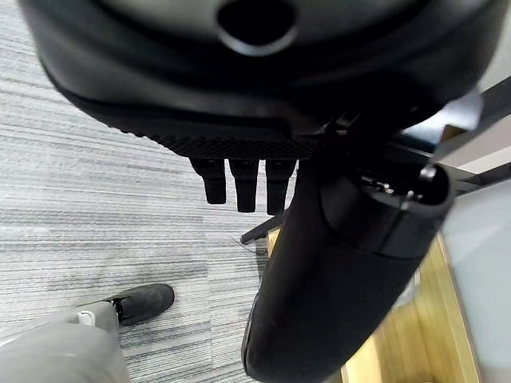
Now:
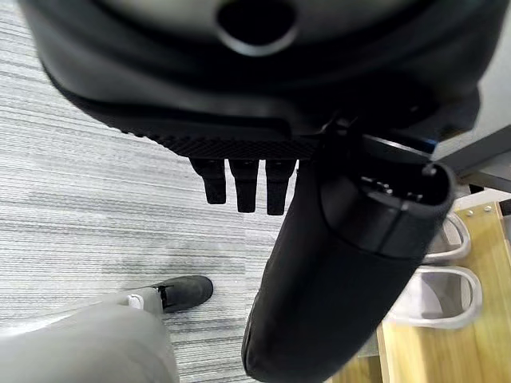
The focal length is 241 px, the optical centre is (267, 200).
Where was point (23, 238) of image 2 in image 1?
out of view
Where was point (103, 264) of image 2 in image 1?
[48, 281]
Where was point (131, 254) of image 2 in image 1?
[80, 268]
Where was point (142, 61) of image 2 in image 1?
on the gripper
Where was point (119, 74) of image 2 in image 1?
on the gripper
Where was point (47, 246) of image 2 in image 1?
out of view
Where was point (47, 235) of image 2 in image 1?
out of view
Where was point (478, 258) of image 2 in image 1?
hidden
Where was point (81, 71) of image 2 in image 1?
on the gripper
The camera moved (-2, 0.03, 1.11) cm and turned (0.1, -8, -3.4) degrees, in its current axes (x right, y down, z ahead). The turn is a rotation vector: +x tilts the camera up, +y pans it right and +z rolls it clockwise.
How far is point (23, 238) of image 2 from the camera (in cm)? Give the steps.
Match in image 1: out of view, so can't triangulate
Estimated depth ~ 47.9 cm
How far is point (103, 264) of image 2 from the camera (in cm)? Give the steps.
Match in image 1: (48, 281)
Lens distortion: small
With the camera's turn undone = (48, 281) rotated by (-0.1, 8, 3.4) degrees = (99, 262)
Shift in x = 99 - 103 = -4 px, too small to triangulate
Estimated depth ~ 51.2 cm
